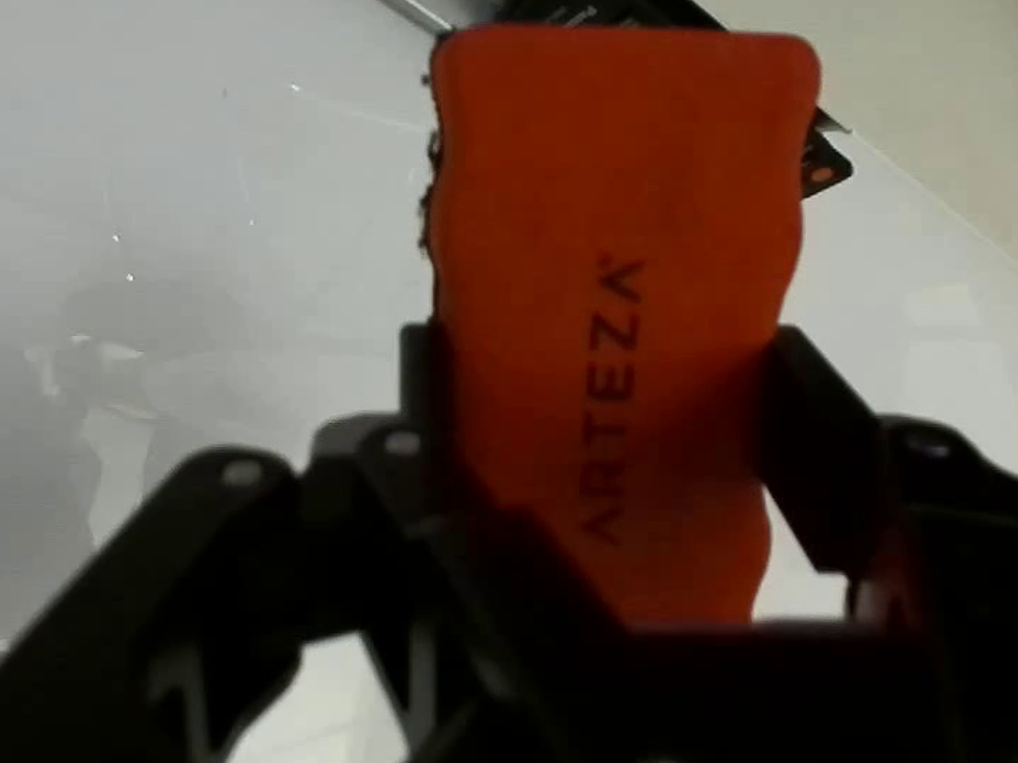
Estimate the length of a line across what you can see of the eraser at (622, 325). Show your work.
Actual span ≈ 5.0 cm
Endpoints: (434, 319), (775, 331)
Apparent span = √((775 − 434)² + (331 − 319)²) = 341 px
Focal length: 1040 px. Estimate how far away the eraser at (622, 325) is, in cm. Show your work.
Distance = focal length × actual span ÷ apparent span = 1040 × 5.0 ÷ 341 = 15.2 cm
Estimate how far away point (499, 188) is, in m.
0.148
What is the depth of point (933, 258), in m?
0.614
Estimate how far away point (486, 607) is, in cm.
8.9
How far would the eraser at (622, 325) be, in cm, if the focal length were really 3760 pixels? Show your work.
Distance = focal length × actual span ÷ apparent span = 3760 × 5.0 ÷ 341 = 55.1 cm
